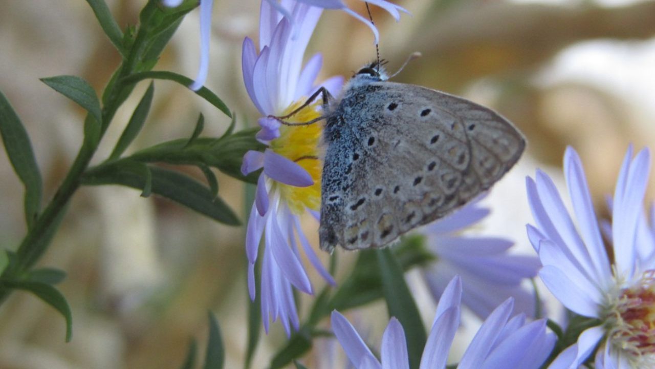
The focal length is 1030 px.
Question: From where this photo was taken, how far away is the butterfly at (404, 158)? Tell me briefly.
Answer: 0.077m.

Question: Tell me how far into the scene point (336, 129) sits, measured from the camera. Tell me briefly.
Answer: Close to 0.081m.

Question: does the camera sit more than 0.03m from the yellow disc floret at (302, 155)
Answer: yes

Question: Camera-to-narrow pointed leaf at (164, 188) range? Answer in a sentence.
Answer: I'd say 0.075m.

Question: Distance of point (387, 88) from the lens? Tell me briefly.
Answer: Looks like 0.079m.

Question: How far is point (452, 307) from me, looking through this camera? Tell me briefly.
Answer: 0.067m or so.

